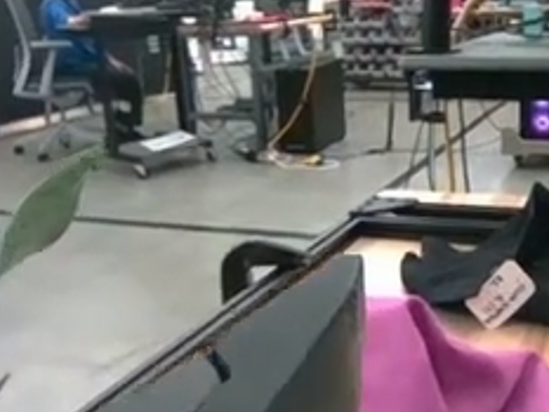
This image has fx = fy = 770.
- Find the real distance, not the image one, between pixel x=104, y=297 and pixel x=177, y=307. Answer in feet.
= 1.0
- Which is the far one, pixel x=503, y=354 or pixel x=128, y=304?
= pixel x=128, y=304
- Depth reading at pixel x=104, y=297 (feet)?
= 9.9
- Can you tell how far pixel x=321, y=85 is from the camera (feet)?
= 15.3
- Depth reading at pixel x=177, y=307 (feet)?
= 9.4
- Which sits further from the lens, pixel x=479, y=52 or pixel x=12, y=347?
= pixel x=12, y=347
- How distant is pixel x=321, y=85 from pixel x=479, y=52 (feet)?
= 11.6
